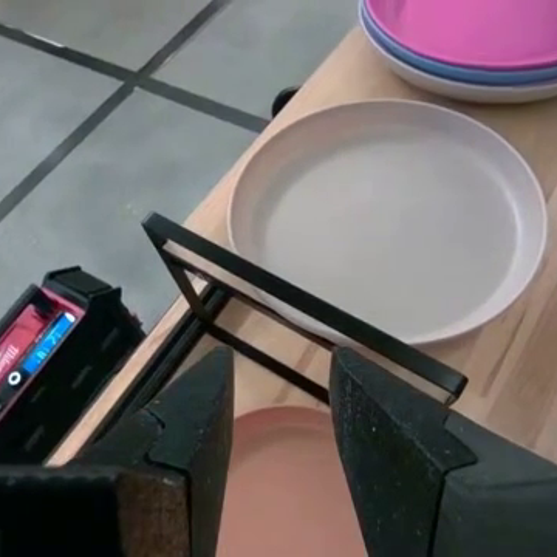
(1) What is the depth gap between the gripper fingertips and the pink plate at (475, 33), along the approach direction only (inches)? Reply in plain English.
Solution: In the gripper's forward direction, the gap from the tips to the pink plate at (475, 33) measures 12.1 in.
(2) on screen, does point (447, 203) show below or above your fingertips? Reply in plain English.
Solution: In the photo, point (447, 203) is above the fingertips.
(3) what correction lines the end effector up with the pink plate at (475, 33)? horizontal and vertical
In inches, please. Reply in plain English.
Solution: Lining up the fingers on the pink plate at (475, 33) means moving them 6.3 in right and 4.1 in up.
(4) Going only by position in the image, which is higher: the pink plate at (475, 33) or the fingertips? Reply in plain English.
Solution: The pink plate at (475, 33) is higher in the image.
